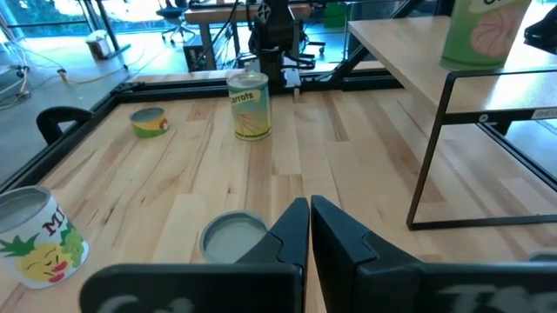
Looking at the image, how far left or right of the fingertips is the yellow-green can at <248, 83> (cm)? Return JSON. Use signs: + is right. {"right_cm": -6}
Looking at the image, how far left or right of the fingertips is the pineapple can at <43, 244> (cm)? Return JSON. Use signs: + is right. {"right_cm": -23}
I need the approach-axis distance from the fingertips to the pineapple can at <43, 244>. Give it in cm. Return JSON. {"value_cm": 12}
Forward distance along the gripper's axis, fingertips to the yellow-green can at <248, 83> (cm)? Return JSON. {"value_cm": 36}
